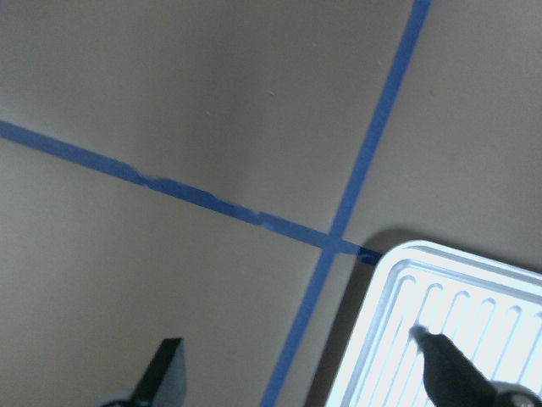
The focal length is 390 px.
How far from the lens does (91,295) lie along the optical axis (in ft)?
0.822

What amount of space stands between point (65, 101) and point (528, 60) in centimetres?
29.1

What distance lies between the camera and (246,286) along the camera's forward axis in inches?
10.15

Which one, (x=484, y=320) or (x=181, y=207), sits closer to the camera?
(x=181, y=207)

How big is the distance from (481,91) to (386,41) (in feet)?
0.231

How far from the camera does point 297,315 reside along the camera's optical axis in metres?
0.263

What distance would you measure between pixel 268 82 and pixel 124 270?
0.487ft

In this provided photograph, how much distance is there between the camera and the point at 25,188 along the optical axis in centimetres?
23.9

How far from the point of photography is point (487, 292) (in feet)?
0.880

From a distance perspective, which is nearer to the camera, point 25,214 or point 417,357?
point 25,214

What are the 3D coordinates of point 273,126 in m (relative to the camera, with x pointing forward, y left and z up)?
(0.246, 0.000, 0.048)

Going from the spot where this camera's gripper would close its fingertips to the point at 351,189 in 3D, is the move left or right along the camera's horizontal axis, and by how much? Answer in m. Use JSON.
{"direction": "right", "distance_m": 0.039}

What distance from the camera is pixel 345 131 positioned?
250 mm

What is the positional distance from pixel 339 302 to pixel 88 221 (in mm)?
169

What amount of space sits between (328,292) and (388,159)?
9.5cm

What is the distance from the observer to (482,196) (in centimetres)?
26.2

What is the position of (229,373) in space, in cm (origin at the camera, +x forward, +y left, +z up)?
(26.4, 2.9, -11.4)

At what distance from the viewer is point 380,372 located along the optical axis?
271 millimetres

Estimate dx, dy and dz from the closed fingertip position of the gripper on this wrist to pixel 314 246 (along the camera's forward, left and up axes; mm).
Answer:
(98, -16, 30)

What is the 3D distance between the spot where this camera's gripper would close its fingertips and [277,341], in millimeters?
110

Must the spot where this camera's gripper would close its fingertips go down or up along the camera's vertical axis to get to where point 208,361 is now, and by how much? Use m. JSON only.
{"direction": "down", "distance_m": 0.047}

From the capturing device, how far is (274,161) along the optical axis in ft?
0.817

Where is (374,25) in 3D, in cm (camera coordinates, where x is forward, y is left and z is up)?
(24.3, -6.3, 11.0)

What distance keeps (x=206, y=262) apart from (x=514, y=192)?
0.210 m

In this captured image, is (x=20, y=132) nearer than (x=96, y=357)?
Yes
